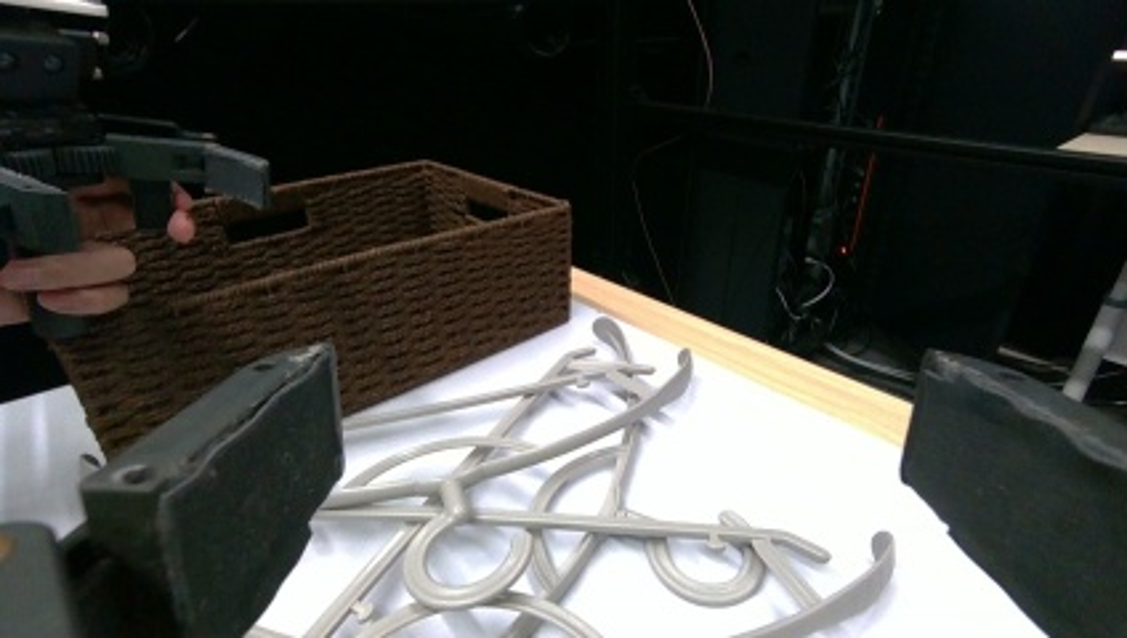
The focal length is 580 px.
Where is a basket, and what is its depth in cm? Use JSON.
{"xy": [415, 272], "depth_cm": 43.8}
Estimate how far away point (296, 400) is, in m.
0.076
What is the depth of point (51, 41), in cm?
27.2
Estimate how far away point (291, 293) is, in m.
0.381
